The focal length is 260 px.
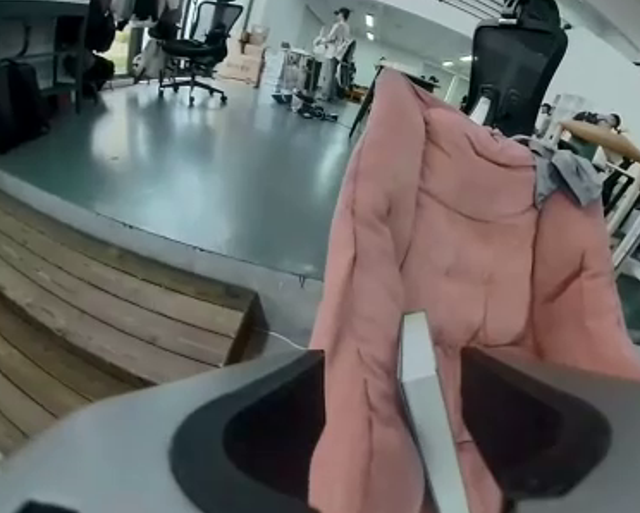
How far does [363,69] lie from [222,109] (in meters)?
5.085

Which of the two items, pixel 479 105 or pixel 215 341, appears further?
pixel 479 105

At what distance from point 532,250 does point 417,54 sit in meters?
7.245

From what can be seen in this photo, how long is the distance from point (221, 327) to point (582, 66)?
6655mm

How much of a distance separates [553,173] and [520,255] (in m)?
0.231

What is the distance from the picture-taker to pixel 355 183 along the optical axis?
38.0cm

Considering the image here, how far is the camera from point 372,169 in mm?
385

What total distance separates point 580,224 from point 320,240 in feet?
2.688

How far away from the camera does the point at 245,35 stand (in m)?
3.370

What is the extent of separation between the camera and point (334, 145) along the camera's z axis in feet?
6.549

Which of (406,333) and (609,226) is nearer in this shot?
(406,333)

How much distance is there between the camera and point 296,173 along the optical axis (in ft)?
4.619

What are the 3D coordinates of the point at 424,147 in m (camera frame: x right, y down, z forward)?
(0.208, -0.226, 0.471)

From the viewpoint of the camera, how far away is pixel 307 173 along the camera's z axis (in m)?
1.439

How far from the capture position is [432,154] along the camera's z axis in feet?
1.570

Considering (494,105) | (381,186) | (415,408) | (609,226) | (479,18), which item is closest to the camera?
(415,408)

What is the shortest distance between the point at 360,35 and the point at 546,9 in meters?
6.784

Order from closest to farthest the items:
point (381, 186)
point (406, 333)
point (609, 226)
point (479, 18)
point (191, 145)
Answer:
point (406, 333), point (381, 186), point (609, 226), point (191, 145), point (479, 18)

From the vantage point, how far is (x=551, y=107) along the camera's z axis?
10.353 ft

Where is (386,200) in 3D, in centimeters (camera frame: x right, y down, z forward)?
(10.2, -8.8, 39.0)

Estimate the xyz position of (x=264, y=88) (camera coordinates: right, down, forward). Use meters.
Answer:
(-1.023, -2.629, 3.727)

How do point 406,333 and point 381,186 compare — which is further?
point 381,186

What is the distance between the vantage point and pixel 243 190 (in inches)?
44.84
